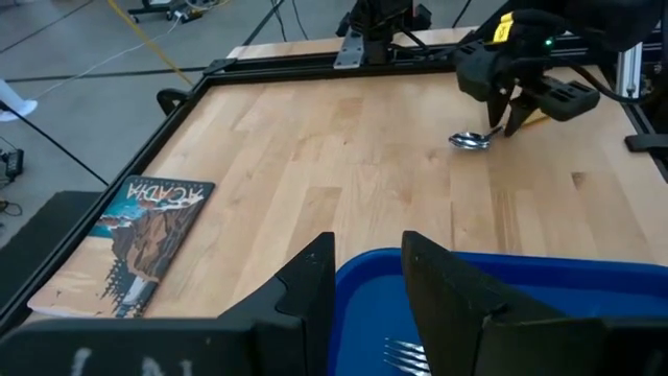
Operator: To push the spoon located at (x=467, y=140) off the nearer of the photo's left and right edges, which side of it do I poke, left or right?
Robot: Left
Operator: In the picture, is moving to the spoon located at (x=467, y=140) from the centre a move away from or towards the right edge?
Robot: Towards
